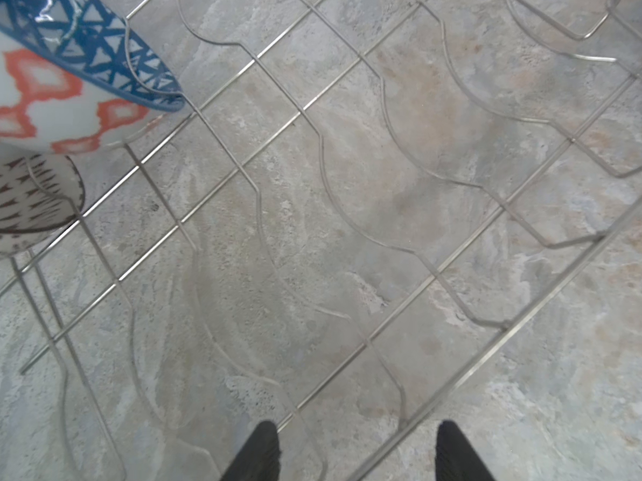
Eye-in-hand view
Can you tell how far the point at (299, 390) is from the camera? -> 18 centimeters from the camera.
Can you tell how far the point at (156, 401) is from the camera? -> 20 centimeters from the camera.
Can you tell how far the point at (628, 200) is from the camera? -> 15 centimeters from the camera.
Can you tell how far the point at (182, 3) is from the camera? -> 26 centimeters from the camera.
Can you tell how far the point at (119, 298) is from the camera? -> 22 centimeters from the camera.
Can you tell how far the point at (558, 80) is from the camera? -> 18 centimeters from the camera.
